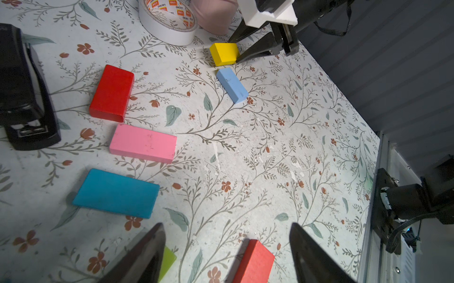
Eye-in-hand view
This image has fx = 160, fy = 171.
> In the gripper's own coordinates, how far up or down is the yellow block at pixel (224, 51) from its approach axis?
up by 9.4 centimetres
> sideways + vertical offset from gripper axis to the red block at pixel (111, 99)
left by 12.4 centimetres; up by 4.9 centimetres
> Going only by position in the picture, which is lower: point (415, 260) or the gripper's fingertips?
point (415, 260)
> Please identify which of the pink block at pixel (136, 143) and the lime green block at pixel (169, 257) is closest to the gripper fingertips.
the lime green block
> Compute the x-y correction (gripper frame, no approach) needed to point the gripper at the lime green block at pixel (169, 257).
left by 5.0 centimetres; down by 5.9 centimetres
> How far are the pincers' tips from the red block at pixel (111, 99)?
17.1 centimetres
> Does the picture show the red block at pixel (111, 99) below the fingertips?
no
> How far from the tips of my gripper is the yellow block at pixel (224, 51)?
26.1 centimetres
